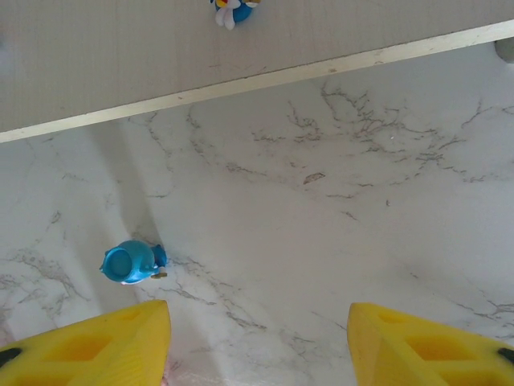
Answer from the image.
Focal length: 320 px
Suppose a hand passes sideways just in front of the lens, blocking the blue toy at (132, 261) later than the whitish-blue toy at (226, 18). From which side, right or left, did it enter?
right
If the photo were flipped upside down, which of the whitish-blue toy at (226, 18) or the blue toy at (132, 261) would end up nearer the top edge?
the blue toy
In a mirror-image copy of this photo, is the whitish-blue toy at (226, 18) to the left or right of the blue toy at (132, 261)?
left
